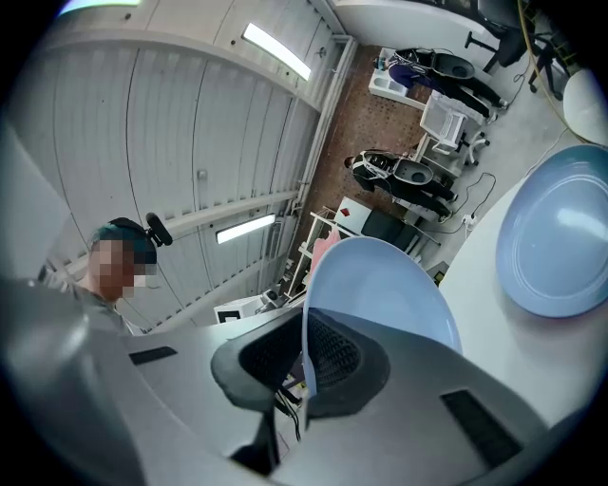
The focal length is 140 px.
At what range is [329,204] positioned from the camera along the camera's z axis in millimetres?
3185

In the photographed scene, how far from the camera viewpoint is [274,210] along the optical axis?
3.13m

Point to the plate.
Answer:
[379, 293]

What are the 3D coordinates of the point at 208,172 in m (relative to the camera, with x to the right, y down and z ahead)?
(-1.242, -0.816, 1.538)

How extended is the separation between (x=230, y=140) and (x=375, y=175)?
190.7 cm

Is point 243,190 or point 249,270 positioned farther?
point 249,270

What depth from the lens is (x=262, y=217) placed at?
7.971ft

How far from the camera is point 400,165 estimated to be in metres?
1.41

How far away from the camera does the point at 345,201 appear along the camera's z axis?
2.40 metres

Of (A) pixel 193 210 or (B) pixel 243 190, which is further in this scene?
(B) pixel 243 190

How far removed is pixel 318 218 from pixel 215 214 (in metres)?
1.86

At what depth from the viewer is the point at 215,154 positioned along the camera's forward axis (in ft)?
4.84

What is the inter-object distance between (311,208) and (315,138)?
1577 mm

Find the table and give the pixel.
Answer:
(513,351)

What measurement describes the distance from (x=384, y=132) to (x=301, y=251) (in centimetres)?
293.5

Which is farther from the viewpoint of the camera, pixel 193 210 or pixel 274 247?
pixel 274 247

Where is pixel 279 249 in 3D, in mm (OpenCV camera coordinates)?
(-704, 347, 3798)

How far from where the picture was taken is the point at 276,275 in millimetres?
5015

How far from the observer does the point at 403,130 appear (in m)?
1.91
